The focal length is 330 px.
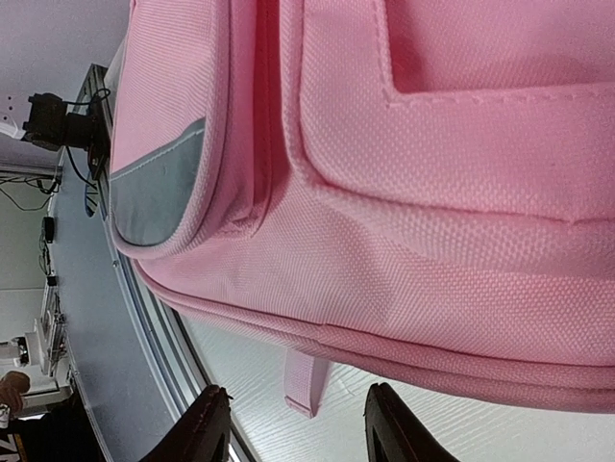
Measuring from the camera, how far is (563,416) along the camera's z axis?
0.131 meters

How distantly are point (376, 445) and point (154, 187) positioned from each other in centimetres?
9.9

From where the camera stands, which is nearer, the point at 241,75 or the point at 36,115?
the point at 241,75

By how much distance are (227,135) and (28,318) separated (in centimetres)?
212.4

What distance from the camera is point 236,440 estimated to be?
0.950ft

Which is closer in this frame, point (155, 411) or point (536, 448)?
point (536, 448)

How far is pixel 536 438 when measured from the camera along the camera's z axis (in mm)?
138

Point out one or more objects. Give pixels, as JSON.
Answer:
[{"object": "bag", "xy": [431, 193]}]

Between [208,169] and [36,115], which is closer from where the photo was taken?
[208,169]

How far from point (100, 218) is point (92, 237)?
5.4 cm

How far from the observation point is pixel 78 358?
61.4cm

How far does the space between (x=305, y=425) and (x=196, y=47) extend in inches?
10.64

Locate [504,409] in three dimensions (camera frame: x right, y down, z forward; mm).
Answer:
(123, 107, 154)

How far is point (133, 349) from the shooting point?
405 mm

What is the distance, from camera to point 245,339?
0.285 m

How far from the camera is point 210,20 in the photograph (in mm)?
63

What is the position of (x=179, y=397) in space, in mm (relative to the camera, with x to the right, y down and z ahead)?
(-141, 192, 335)

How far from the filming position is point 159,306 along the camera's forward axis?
360 millimetres
